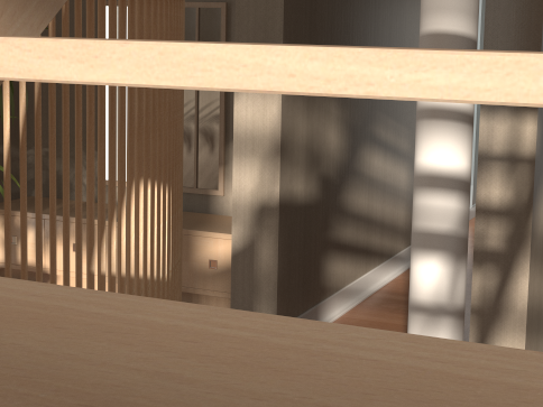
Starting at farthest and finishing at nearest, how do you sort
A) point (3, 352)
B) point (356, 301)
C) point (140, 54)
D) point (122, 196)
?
point (356, 301) → point (122, 196) → point (140, 54) → point (3, 352)

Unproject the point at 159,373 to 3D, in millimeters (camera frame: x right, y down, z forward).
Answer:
(-58, 88, 524)

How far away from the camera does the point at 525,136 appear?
13.9 feet

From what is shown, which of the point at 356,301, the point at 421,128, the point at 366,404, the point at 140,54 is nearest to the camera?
the point at 366,404

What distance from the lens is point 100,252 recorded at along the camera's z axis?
145 centimetres

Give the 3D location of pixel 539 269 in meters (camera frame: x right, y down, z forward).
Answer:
(1.24, 0.31, 4.56)

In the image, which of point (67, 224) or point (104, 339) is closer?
point (104, 339)

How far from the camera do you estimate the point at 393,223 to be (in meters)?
6.50

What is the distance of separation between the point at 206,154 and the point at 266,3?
162 cm

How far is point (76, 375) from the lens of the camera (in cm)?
52

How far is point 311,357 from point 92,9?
924mm

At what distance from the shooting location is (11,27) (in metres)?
0.96

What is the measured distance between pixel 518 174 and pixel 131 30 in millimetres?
3085

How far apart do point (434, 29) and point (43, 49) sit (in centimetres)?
278

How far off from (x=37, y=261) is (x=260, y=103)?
3.44m

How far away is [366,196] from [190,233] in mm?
1104

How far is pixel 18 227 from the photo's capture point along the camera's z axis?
6062 mm

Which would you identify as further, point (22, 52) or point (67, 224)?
point (67, 224)

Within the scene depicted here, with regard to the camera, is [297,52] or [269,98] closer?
[297,52]

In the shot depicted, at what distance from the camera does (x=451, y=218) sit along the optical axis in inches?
134

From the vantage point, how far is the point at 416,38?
6.64 metres

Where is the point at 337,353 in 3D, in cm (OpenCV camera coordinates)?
(4, 8, 56)

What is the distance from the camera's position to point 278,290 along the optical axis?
4852mm
